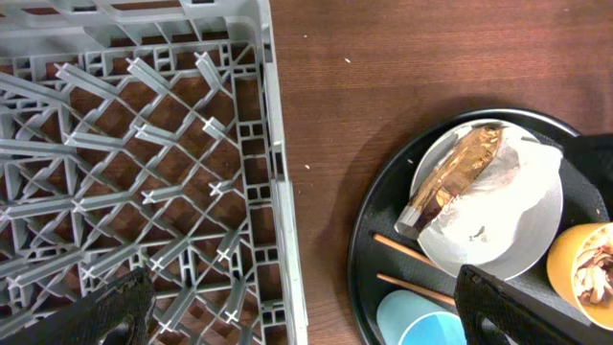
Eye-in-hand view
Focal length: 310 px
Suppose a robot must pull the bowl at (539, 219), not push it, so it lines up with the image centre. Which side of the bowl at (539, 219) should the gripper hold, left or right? left
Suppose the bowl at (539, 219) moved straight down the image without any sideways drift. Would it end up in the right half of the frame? yes
